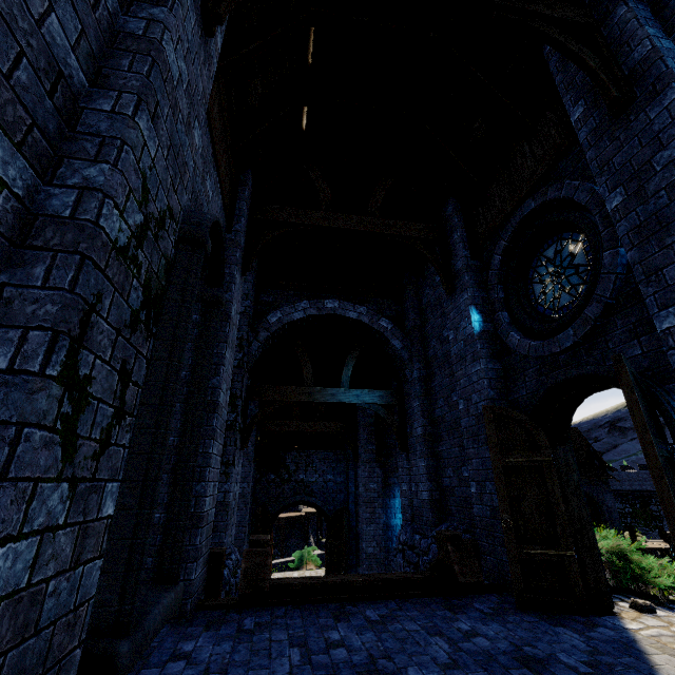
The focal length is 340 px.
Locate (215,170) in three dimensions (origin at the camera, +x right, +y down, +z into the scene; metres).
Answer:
(-1.84, -2.53, 5.10)

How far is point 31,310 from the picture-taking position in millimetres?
1374

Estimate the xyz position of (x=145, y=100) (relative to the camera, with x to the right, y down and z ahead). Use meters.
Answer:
(-1.14, -1.40, 1.99)

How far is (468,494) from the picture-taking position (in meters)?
6.70

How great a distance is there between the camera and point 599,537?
243 inches

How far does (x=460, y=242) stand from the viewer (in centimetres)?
716

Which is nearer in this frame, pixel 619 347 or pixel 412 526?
pixel 619 347

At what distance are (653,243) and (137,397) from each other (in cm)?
473

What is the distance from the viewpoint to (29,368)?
1289 millimetres

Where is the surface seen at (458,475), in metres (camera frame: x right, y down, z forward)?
(2.55, 2.91, 7.13)

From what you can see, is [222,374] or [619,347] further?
[222,374]

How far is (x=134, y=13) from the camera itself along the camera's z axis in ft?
7.30

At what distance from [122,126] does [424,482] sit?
838cm

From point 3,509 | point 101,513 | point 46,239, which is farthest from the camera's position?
point 101,513

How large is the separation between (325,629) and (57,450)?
3.87 m

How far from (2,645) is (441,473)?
25.8ft

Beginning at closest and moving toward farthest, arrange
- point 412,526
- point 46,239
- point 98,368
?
point 46,239
point 98,368
point 412,526

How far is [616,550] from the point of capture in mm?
5562

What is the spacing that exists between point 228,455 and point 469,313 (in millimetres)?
5916

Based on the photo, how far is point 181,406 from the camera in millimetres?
4062

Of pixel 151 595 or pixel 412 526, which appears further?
pixel 412 526

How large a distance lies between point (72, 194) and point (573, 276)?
5814mm

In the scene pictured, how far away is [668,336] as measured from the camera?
315cm
